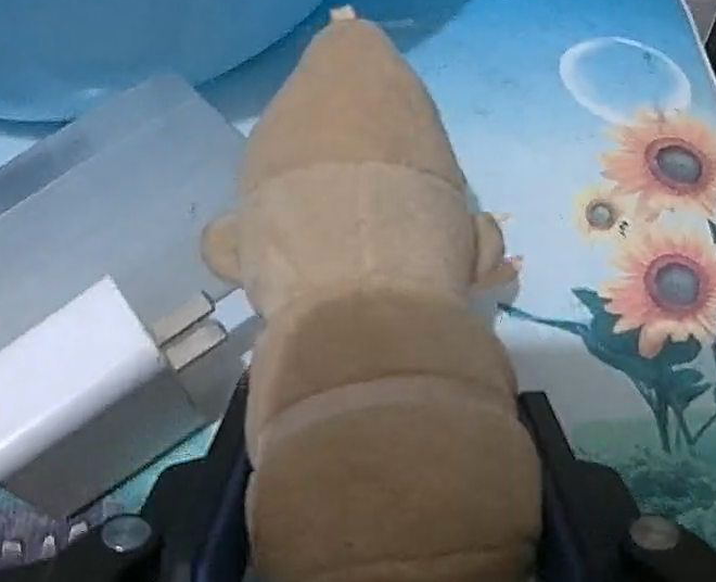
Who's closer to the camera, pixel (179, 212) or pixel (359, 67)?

pixel (359, 67)

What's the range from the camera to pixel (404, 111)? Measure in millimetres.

118

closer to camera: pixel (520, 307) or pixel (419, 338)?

pixel (419, 338)

